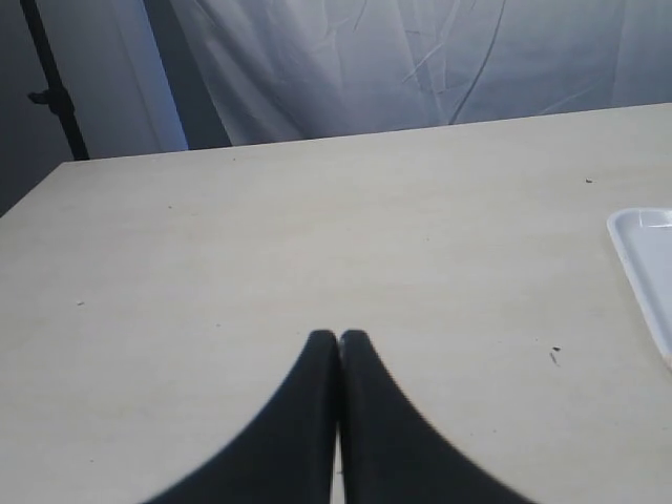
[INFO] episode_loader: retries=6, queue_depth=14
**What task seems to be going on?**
No clear task is visible, as the gripper is just above a mostly empty table.

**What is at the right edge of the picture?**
Part of a white tray.

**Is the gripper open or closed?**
It looks closed.

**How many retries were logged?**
The log shows 6 retries.

**Distance between the surface at x=559, y=320 and the dark stand @ x=53, y=96 please
[mm] Answer in JSON.**
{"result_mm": 725}

**What distance is the surface at x=321, y=442 from the camera at? [mm] Answer in JSON.**
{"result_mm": 74}

**Would the dark stand @ x=53, y=96 be more than 1000 mm from the camera in this shot? Answer in JSON.**
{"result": false}

